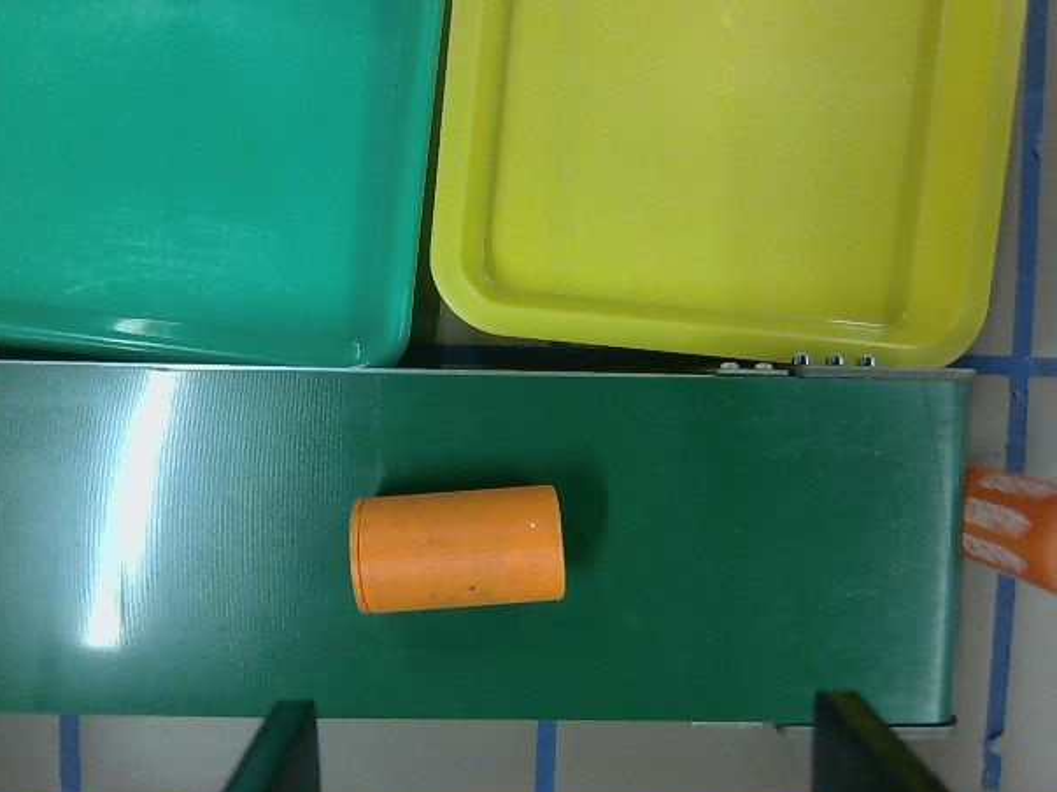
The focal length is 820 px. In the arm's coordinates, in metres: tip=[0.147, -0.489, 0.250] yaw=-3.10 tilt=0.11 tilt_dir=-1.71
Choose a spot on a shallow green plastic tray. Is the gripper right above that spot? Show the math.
Shallow green plastic tray: pixel (174, 179)
Where the gripper would land: (524, 571)
Error right in the image ≈ -0.164 m
Error up in the image ≈ 0.178 m
Image right, in the arm's axes = (cos(yaw), sin(yaw)) = (cos(-3.10), sin(-3.10)) = (-0.999, -0.042)
Image up, in the arm's axes = (-sin(yaw), cos(yaw)) = (0.042, -0.999)
Move = error right · image right + error up · image up = -0.164 · (-0.999, -0.042) + 0.178 · (0.042, -0.999) = (0.171, -0.171) m
Goal = tip + move = (0.147, -0.489) + (0.171, -0.171) = (0.318, -0.660) m
Length of the move = √(0.171² + (-0.171)²) = 0.242 m
Lined up (within 0.02 m)? 0.242 ≥ 0.02, so no
